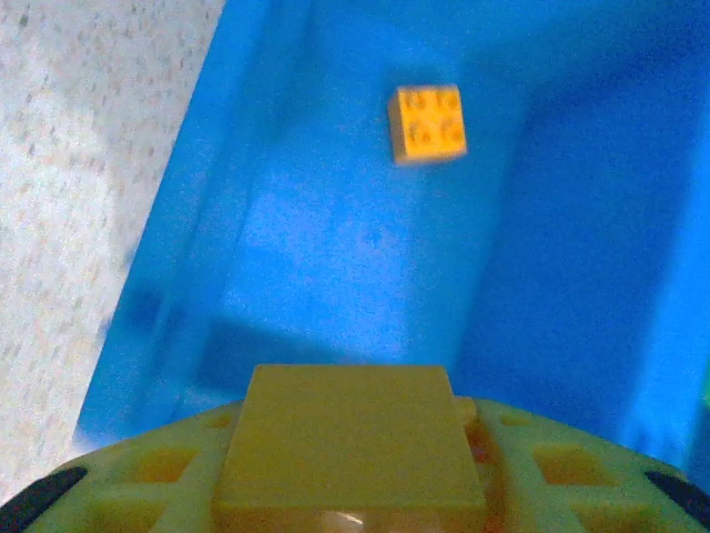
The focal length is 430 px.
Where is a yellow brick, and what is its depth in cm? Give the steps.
Position in the image: (341, 449)
Edges: (230, 449), (468, 449)
Apparent size = 468 − 230 = 238 px
Physical size ≈ 3.7 cm
Depth = focal length × physical size / apparent size = 430 × 3.7 / 238 = 6.7 cm
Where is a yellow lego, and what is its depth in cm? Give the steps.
Position in the image: (425, 113)
Edges: (391, 127), (462, 119)
Apparent size = √((462 − 391)² + (127 − 119)²) = 71 px
Physical size ≈ 3.5 cm
Depth = focal length × physical size / apparent size = 430 × 3.5 / 71 = 21.2 cm
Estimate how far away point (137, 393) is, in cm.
10.5
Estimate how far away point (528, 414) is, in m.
0.082
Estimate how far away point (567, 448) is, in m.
0.069
